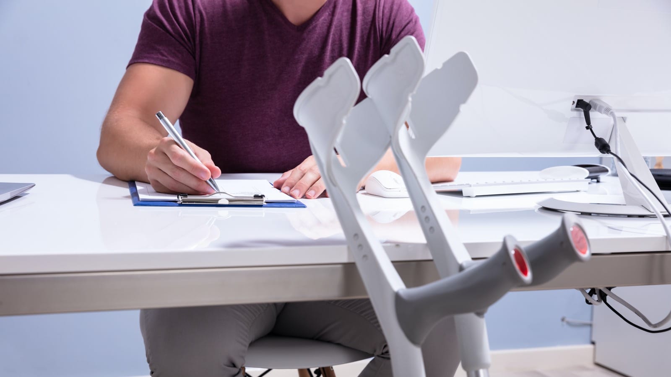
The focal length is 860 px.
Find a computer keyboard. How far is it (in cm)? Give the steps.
Location: (514, 186)
Opposite edges: (433, 188), (588, 184)
Apparent size = sqrt((588 - 433)^2 + (188 - 184)^2) = 155 px
True size ≈ 23.9 cm
Depth = focal length * true size / apparent size = 860 * 23.9 / 155 = 132.6 cm
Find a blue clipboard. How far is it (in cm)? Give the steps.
Location: (175, 203)
Opposite edges: (131, 198), (305, 207)
Apparent size = sqrt((305 - 131)^2 + (207 - 198)^2) = 174 px
True size ≈ 22.5 cm
Depth = focal length * true size / apparent size = 860 * 22.5 / 174 = 111.2 cm
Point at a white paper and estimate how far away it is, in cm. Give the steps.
Location: (226, 187)
Opposite edges: (137, 191), (295, 199)
Apparent size = sqrt((295 - 137)^2 + (199 - 191)^2) = 158 px
True size ≈ 22.2 cm
Depth = focal length * true size / apparent size = 860 * 22.2 / 158 = 120.8 cm
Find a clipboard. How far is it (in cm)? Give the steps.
Location: (210, 200)
Opposite edges: (131, 198), (307, 206)
Apparent size = sqrt((307 - 131)^2 + (206 - 198)^2) = 176 px
True size ≈ 22.5 cm
Depth = focal length * true size / apparent size = 860 * 22.5 / 176 = 109.9 cm
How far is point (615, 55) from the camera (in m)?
1.112
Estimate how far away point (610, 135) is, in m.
1.162
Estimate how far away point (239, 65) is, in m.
1.770
